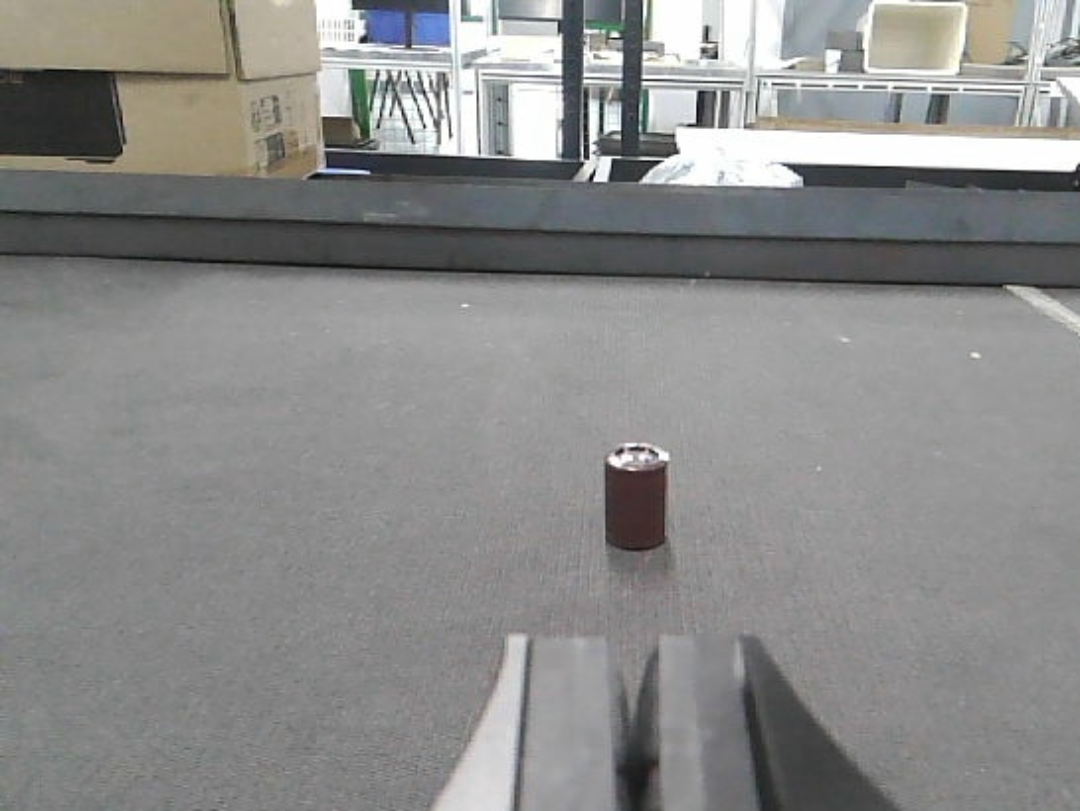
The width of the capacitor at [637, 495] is 3 cm.
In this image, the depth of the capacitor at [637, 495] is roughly 43 cm.
